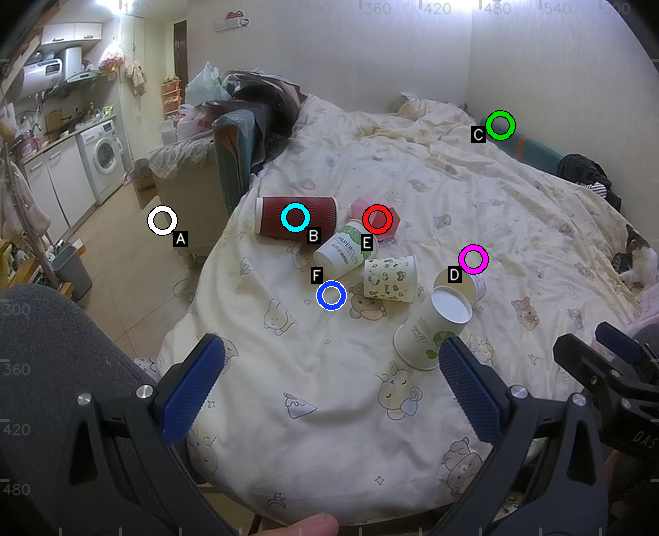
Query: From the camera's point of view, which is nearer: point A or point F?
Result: Point F is in front.
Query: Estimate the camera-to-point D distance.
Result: It's roughly 44.1 cm from the lens.
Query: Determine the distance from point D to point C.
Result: It's about 139.3 cm.
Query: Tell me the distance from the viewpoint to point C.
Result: That's 117.3 cm.
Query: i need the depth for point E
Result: Depth: 44.8 cm.
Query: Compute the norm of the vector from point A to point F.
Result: About 158.6 cm, straight-line.
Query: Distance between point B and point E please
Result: They're about 15.3 cm apart.
